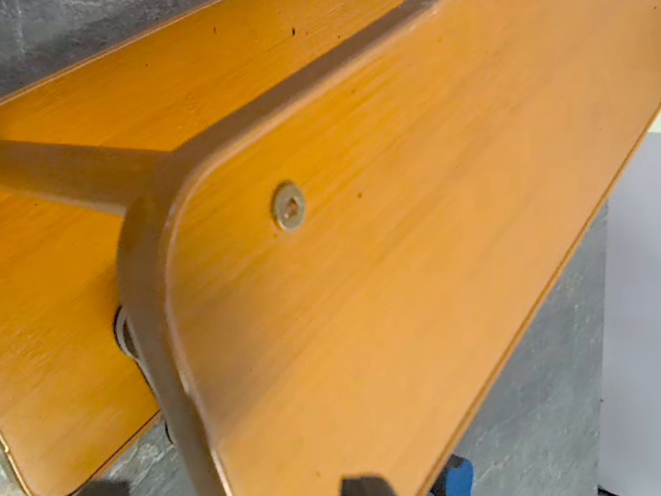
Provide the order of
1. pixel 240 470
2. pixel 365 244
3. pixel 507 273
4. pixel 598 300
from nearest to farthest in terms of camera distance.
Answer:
pixel 240 470 → pixel 365 244 → pixel 507 273 → pixel 598 300

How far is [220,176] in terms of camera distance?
0.309 feet

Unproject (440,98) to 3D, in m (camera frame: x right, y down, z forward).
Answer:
(0.024, -0.032, 0.148)

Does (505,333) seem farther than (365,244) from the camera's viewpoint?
Yes

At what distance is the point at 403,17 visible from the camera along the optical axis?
140 millimetres

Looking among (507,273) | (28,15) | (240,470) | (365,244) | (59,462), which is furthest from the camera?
(59,462)

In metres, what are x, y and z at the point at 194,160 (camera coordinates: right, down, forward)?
(-0.020, -0.012, 0.093)

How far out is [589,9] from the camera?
0.216m

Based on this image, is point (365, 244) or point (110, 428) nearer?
point (365, 244)

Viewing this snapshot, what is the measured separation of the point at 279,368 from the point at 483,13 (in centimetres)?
10.2

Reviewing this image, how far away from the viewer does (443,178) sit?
15.2 centimetres

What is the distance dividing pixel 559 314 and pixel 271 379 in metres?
0.581

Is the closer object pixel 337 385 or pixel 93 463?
pixel 337 385

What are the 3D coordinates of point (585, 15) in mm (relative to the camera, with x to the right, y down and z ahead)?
(79, -70, 213)

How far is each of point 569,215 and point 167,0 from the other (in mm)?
168

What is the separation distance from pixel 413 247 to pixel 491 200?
0.128 ft

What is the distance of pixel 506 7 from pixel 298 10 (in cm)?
14.8

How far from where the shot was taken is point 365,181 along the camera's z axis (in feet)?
0.411

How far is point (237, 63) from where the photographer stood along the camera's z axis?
0.271 metres

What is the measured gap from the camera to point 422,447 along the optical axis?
0.485 feet

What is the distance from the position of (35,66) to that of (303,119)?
149 mm

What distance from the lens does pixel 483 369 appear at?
6.83 inches

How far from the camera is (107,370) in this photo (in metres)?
0.241
